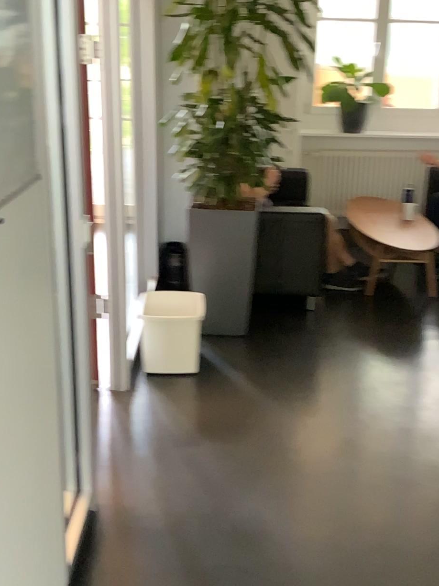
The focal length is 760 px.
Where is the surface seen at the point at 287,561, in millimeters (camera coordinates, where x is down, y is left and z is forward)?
(869, -221, 2482)

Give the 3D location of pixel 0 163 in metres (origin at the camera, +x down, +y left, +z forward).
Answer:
(-0.24, 0.40, 1.43)

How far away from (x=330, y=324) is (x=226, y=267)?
770mm

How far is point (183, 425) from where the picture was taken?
337 centimetres

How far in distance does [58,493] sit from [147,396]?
1.53m

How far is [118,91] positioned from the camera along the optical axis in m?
3.28

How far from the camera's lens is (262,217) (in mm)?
4590

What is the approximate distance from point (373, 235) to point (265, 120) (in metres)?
1.15

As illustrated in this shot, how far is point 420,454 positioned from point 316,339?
1311 mm

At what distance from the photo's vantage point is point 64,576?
2.09 meters

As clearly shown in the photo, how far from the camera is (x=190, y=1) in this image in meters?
3.88

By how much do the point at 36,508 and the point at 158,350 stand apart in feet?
6.28

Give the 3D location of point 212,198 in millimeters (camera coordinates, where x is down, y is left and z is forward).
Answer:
(-510, 40, 4149)

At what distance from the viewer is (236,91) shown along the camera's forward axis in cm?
404

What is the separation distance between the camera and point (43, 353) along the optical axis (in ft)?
6.22

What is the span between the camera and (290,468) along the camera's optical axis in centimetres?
303

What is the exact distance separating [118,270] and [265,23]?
57.2 inches

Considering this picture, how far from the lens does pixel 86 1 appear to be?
2.73 meters
